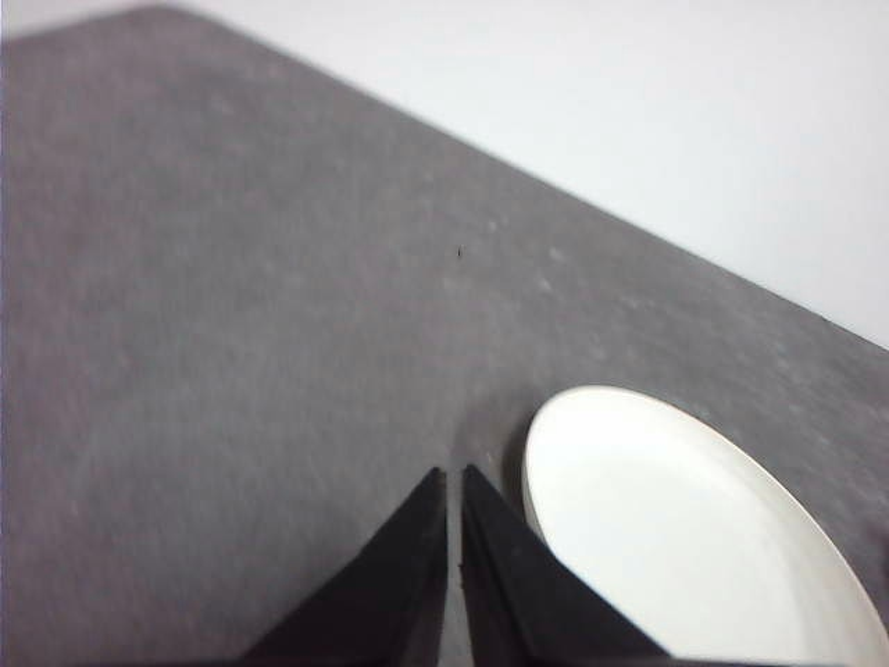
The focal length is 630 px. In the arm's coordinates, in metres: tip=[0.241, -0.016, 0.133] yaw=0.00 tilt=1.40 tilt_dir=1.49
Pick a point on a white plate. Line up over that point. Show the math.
White plate: pixel (688, 541)
Going straight down, the gripper lands: below the picture
Error right in the picture ≈ 0.181 m
Error up in the picture ≈ 0.133 m
Picture right, in the arm's axes = (cos(yaw), sin(yaw)) = (cos(0.00), sin(0.00)) = (1.000, 0.000)
Picture up, in the arm's axes = (-sin(yaw), cos(yaw)) = (0.000, 1.000)
Move = error right × picture right + error up × picture up = 0.181 × (1.000, 0.000) + 0.133 × (0.000, 1.000) = (0.181, 0.133) m
Goal = tip + move = (0.241, -0.016) + (0.181, 0.133) = (0.422, 0.117) m
Distance to move = √(0.181² + 0.133²) = 0.225 m
Lined up before moving (within 0.02 m)? 0.225 ≥ 0.02, so no
